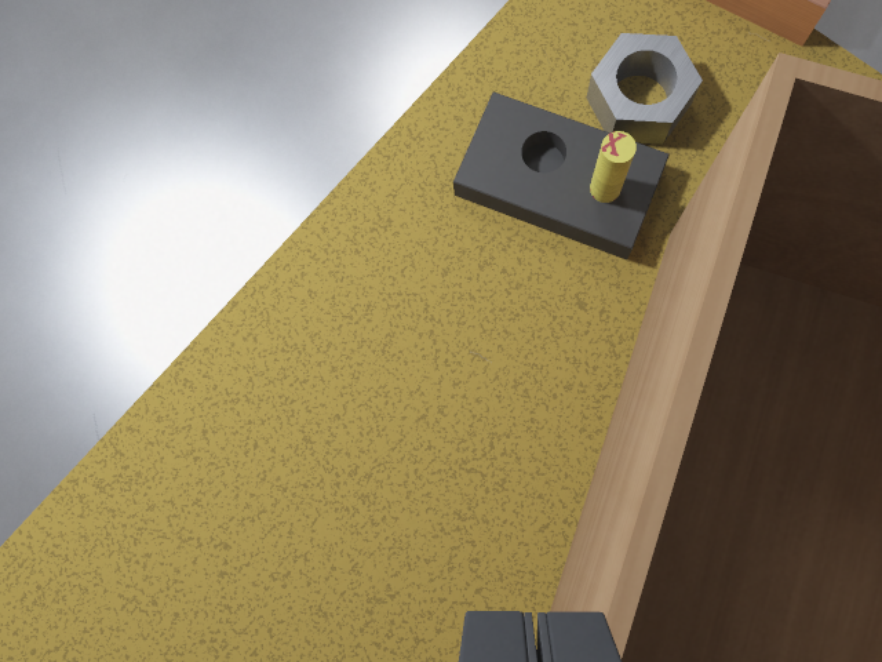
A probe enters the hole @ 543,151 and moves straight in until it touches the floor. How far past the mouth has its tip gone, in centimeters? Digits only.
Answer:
1.2
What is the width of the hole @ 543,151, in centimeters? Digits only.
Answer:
1.8
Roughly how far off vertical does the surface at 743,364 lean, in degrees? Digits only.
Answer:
90
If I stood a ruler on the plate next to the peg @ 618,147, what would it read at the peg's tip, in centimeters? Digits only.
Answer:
3.9
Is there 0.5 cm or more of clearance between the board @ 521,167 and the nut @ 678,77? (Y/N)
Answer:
N
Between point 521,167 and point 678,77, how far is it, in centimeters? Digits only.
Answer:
7.3
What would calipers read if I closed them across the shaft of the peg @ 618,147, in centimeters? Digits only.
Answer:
1.2
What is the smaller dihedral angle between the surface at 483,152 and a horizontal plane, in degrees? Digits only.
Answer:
0
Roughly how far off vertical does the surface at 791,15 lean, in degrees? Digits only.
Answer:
0
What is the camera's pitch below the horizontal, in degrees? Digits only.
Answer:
77
